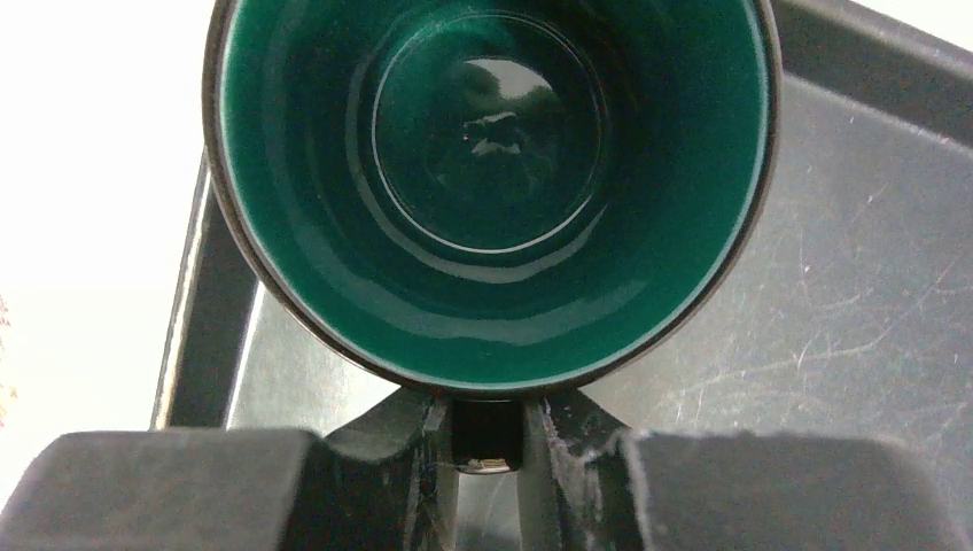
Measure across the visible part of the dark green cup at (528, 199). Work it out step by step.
Actual size ≈ 10.0 cm
Edge pixels: (218, 199), (761, 199)
Size in pixels = 761 - 218 = 543 px
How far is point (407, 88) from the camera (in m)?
0.14
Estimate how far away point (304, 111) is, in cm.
11.1
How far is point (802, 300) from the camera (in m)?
0.17
